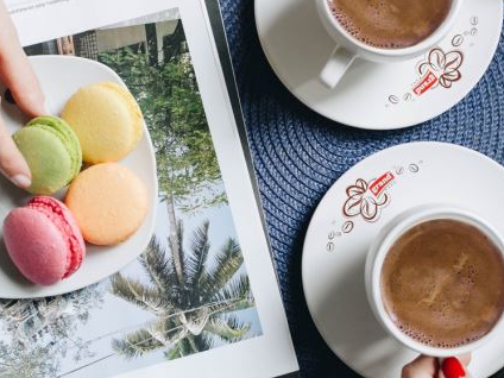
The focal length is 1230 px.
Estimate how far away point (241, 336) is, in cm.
72.2
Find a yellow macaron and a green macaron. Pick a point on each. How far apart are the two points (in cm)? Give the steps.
Yellow macaron: pixel (107, 203), depth ≈ 71.1 cm
Green macaron: pixel (49, 153), depth ≈ 69.6 cm
Offset in the image plane ≈ 4.2 cm
Depth offset = 71.1 - 69.6 = 1.5 cm
Total distance = √(offset in the image plane² + depth offset²) = √(4.2² + 1.5²) = 4.5 cm
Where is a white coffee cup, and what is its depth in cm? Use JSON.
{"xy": [358, 46], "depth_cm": 67.3}
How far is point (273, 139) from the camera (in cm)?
72.1
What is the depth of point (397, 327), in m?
0.687
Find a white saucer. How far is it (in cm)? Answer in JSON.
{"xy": [315, 44], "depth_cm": 71.0}
